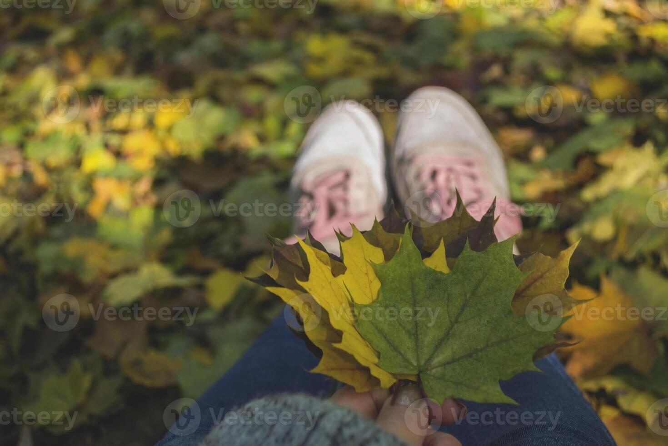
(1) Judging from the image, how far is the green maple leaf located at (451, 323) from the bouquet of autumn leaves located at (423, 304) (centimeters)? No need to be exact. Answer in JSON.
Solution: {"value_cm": 2}
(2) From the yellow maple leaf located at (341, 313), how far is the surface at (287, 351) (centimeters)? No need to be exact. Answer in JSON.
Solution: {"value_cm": 19}
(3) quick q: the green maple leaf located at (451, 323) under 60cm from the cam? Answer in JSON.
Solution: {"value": true}
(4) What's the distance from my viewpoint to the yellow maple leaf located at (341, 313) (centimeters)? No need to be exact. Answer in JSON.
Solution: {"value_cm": 46}
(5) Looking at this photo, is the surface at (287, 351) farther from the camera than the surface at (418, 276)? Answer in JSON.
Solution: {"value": true}
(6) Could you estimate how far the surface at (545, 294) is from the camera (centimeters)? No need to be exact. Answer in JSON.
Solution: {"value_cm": 47}
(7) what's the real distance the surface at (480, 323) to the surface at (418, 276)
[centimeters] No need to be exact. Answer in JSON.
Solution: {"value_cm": 5}
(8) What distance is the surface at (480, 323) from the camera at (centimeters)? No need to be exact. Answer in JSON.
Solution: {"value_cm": 45}
